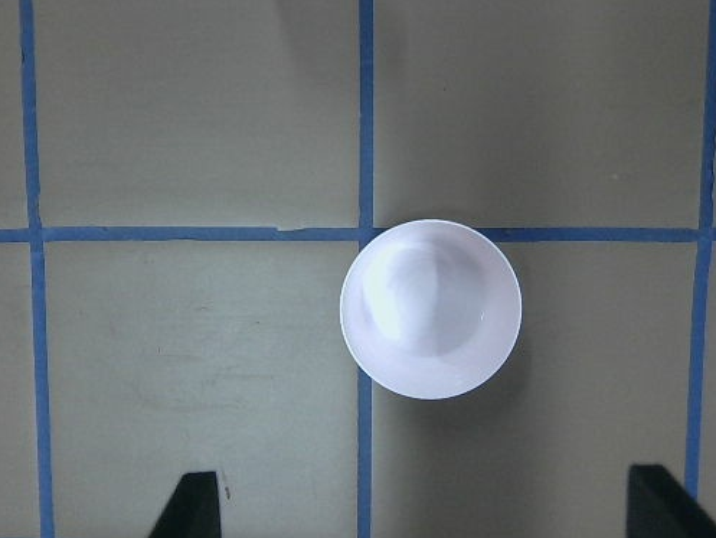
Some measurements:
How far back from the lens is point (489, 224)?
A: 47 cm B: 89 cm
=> A
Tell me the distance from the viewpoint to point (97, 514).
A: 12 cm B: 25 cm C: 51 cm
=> C
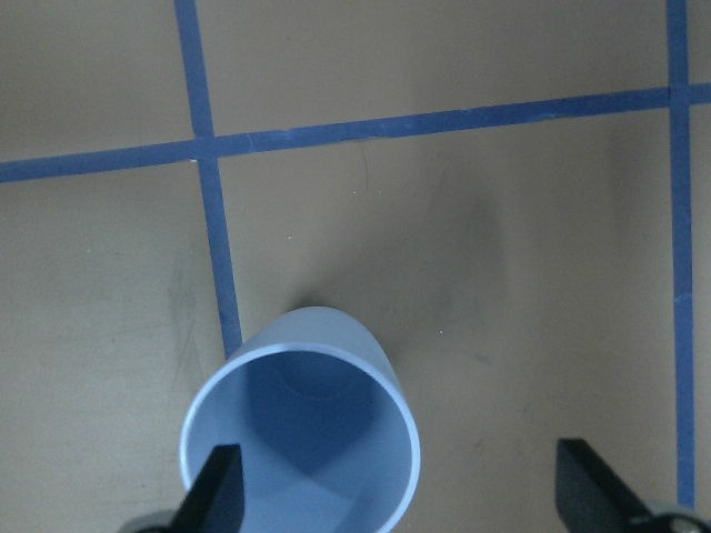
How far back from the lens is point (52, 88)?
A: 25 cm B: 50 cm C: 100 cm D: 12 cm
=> A
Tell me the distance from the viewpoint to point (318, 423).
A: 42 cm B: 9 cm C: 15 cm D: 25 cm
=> D
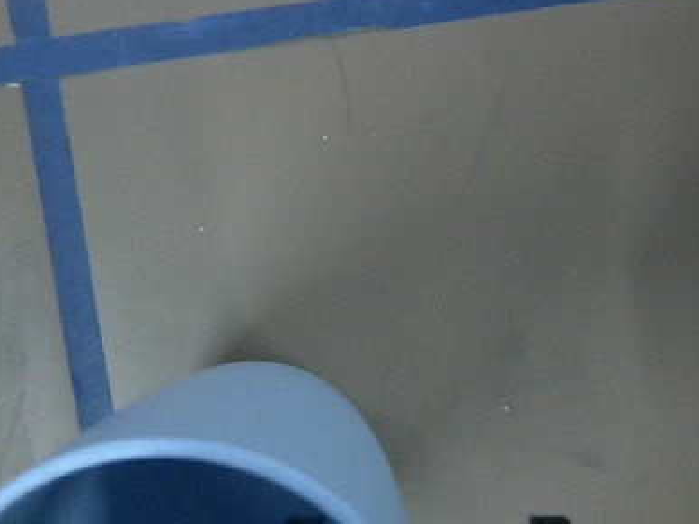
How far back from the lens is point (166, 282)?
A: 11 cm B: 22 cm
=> B
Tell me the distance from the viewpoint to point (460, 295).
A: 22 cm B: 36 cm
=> A
